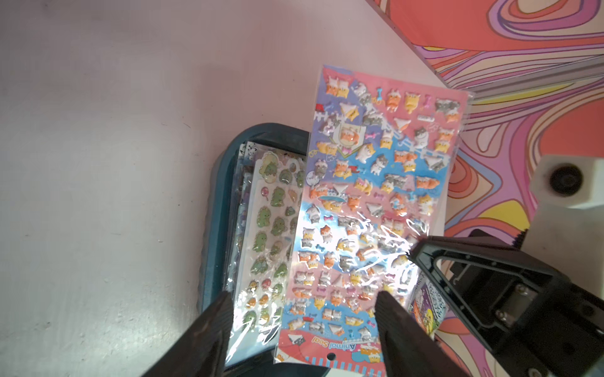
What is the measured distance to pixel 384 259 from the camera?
0.549 feet

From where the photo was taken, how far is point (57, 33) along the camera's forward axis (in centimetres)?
14.0

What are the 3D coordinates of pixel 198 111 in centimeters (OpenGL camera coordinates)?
(-9.7, 6.4, -19.6)

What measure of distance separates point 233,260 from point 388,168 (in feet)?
0.522

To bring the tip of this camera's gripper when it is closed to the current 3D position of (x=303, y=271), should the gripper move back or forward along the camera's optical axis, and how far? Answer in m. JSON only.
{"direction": "forward", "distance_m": 0.064}

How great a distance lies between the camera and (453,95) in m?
0.143

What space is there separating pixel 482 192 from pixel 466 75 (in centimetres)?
30.8

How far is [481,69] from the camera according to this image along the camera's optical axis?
0.538 meters

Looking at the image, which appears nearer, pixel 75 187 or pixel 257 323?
pixel 75 187

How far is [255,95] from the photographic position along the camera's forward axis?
0.230 meters

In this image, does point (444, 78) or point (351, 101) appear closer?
point (351, 101)

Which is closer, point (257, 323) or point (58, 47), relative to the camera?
point (58, 47)

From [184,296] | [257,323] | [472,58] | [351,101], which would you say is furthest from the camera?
[472,58]

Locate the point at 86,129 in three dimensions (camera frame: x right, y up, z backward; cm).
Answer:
(-15.5, 3.8, -15.1)

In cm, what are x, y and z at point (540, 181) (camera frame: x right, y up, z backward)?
(18.7, 0.3, -16.5)

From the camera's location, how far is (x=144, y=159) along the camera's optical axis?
0.172 meters

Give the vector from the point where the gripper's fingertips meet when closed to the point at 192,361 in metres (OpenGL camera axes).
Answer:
(-0.033, 0.001, 0.033)

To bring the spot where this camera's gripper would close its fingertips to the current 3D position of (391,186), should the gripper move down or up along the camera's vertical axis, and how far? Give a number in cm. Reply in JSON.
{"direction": "up", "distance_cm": 5.0}

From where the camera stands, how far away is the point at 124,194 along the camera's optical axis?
0.166 m

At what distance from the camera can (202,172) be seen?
20.1cm

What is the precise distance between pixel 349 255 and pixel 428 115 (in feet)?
0.357

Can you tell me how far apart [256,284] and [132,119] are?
17.6cm

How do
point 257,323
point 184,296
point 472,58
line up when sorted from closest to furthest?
point 184,296, point 257,323, point 472,58

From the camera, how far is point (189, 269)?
0.198 meters

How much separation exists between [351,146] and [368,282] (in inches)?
4.06

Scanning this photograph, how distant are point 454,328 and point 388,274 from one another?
0.693m

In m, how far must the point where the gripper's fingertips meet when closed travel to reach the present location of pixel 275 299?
0.155
